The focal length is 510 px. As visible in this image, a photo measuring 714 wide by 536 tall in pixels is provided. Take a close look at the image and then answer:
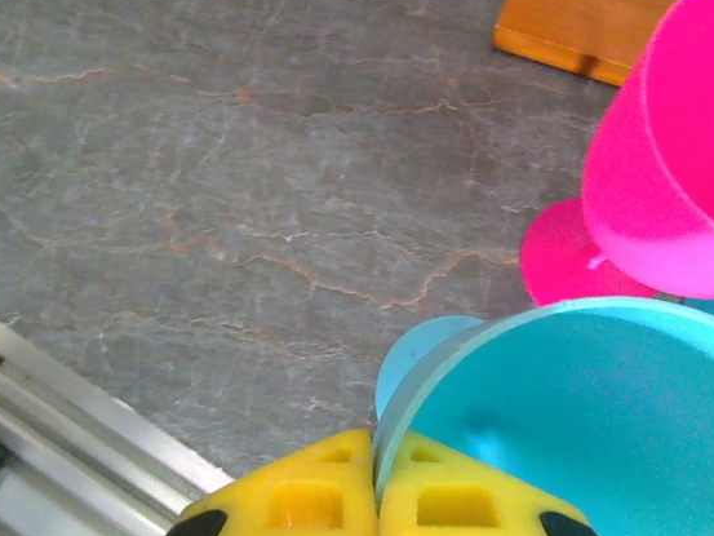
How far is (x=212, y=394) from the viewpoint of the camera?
0.900ft

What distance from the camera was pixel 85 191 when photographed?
1.016ft

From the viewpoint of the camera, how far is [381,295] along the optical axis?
278mm

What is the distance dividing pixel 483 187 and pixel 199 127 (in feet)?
0.576

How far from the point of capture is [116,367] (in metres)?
0.283

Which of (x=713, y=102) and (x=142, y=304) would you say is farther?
(x=142, y=304)

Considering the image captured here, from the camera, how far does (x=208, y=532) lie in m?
0.061

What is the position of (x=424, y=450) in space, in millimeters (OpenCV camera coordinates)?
(11, 30, 82)

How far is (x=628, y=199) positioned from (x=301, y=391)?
0.628 feet

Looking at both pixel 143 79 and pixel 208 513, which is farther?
pixel 143 79

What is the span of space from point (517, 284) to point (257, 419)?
15.7cm

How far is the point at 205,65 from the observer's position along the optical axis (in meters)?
0.322

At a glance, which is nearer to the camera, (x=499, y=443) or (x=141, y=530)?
(x=499, y=443)

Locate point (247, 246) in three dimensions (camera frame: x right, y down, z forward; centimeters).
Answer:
(-6.2, -1.3, 29.2)

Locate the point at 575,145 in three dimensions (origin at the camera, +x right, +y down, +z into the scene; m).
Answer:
(0.127, -0.072, 0.287)

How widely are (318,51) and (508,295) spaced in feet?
0.625

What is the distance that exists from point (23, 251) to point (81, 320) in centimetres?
5.8

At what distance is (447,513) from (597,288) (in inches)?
8.88

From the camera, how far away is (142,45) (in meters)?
0.330

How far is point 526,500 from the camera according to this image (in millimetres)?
66

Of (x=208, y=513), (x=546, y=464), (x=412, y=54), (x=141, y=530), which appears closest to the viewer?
(x=208, y=513)

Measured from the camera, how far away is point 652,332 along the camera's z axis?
9.6 cm

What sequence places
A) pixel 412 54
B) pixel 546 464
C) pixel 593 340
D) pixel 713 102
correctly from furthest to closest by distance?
pixel 412 54 > pixel 713 102 > pixel 546 464 > pixel 593 340
